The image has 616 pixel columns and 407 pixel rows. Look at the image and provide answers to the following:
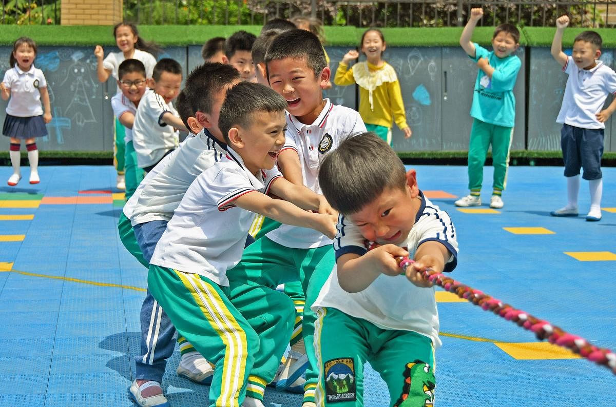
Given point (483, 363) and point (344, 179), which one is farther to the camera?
point (483, 363)

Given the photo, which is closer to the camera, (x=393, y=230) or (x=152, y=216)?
(x=393, y=230)

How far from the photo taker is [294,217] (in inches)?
113

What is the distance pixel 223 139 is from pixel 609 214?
6.27 m

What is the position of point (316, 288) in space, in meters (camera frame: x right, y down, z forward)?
(0.04, 0.35, 3.27)

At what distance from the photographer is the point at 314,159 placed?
11.8 ft

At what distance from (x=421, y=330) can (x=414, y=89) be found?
10.3 metres

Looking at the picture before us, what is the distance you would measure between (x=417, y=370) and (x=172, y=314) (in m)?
0.97

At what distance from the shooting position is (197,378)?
139 inches

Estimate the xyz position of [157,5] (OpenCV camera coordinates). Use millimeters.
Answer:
(-3340, -4399, 17859)

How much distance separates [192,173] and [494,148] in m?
6.18

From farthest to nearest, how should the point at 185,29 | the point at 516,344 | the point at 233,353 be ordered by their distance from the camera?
the point at 185,29
the point at 516,344
the point at 233,353

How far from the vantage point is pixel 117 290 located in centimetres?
510

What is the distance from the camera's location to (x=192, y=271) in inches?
115

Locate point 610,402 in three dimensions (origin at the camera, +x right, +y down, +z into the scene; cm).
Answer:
(124, 82, 330)

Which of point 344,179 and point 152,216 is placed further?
point 152,216

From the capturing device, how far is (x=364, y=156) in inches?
92.0

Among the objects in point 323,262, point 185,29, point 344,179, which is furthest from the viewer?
point 185,29

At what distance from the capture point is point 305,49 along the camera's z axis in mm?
3555

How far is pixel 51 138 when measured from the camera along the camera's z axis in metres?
12.4

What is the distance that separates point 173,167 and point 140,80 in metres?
4.34

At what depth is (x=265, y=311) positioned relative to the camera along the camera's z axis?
315cm

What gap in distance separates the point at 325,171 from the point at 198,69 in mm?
1401
